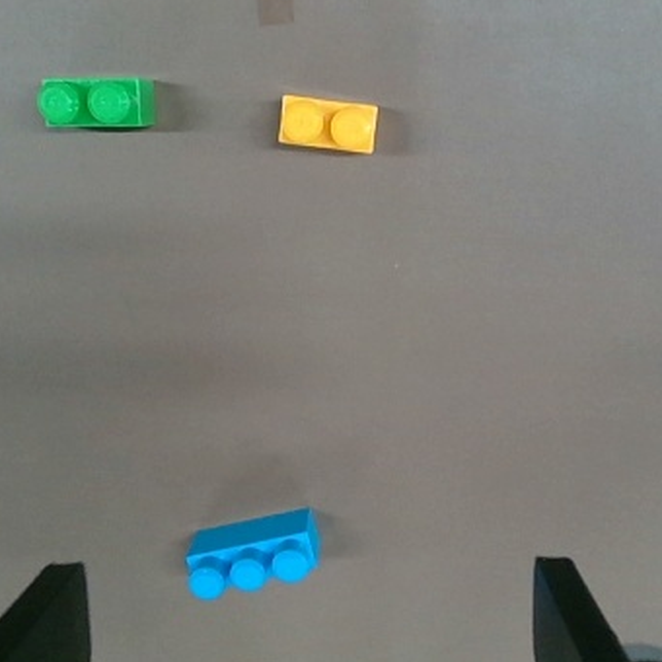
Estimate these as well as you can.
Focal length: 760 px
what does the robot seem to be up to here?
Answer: probably picking up building pieces
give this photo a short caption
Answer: toy bricks on a grey surface
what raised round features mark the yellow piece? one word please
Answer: studs
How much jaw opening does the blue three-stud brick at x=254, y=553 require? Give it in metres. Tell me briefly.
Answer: Probably around 0.055 metres.
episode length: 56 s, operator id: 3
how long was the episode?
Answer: the episode was 56 seconds long.
